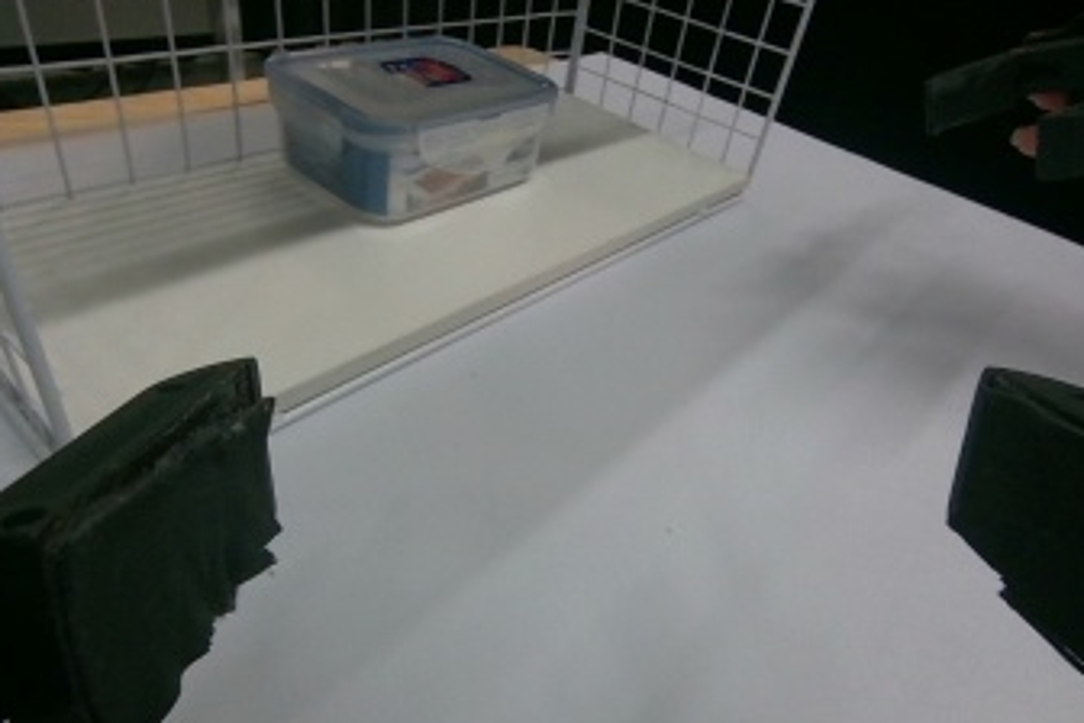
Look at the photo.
Edge to edge, the box at pixel <411, 124> spans 0.132 metres.
